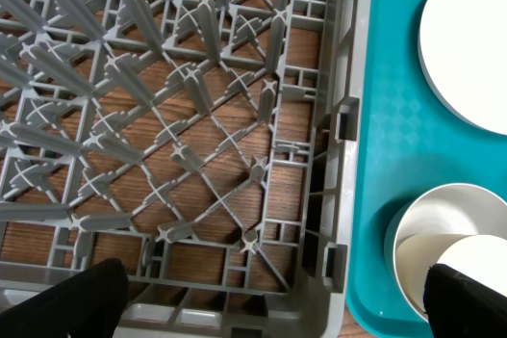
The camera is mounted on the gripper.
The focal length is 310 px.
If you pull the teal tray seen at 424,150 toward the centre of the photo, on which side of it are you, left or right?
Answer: left
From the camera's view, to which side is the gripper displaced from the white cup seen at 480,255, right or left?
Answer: left
